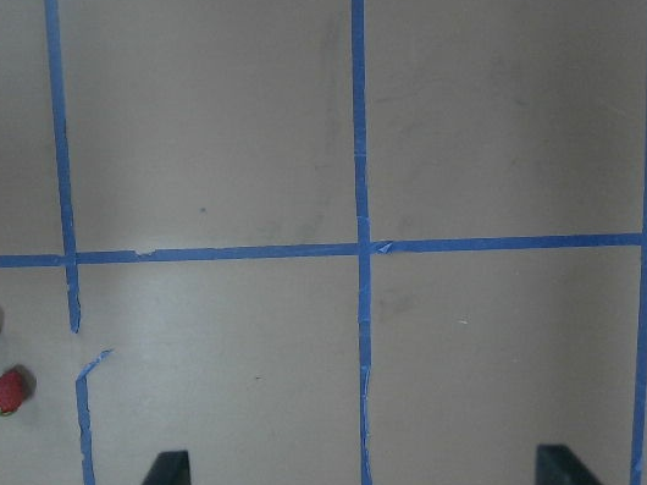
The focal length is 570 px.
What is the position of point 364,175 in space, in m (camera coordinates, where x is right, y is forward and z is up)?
(0.033, 0.465, 0.055)

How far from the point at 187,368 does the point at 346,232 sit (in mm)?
178

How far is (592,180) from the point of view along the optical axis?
1.535 ft

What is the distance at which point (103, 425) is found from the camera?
0.483m

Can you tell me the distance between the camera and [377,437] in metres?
0.487

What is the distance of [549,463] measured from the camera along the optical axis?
13.6cm

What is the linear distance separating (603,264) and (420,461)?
228 mm

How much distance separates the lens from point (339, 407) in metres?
0.484

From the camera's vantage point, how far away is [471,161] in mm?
465

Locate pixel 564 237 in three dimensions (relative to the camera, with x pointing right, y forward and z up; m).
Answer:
(0.200, 0.472, 0.004)

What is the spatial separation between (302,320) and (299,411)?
3.13 inches

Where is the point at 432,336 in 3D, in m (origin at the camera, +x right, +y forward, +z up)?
(0.092, 0.479, -0.080)

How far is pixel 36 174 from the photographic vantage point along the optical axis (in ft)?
1.516

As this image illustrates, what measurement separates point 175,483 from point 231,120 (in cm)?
36.7

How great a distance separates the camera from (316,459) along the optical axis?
48.8cm

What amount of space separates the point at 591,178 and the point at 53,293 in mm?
456

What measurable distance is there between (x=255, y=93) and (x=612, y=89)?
0.941 feet

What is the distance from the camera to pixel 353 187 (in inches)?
18.36
